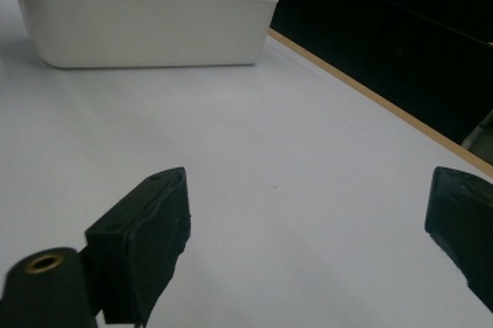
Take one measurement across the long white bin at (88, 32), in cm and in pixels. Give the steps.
Actual size ≈ 25.8 cm
Opposite edges: (29, 32), (265, 32)
Size in pixels = 265 - 29 = 236 px
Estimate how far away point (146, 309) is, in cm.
6.8
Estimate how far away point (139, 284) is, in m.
0.064
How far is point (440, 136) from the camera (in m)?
0.505
